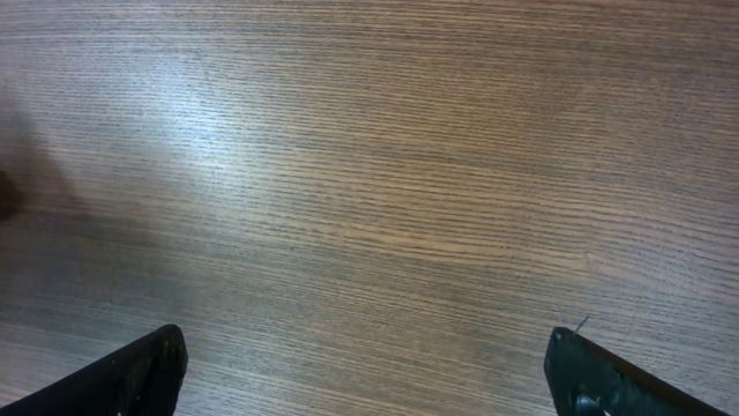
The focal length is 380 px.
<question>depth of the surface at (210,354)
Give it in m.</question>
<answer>0.223 m</answer>
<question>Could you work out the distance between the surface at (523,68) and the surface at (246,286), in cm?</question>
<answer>19.0 cm</answer>
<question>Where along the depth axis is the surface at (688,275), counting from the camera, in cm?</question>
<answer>17.8 cm</answer>
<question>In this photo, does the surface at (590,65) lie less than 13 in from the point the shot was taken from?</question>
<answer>yes</answer>
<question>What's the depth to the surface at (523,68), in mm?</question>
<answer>186 mm</answer>
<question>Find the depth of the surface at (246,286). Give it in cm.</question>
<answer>21.7 cm</answer>
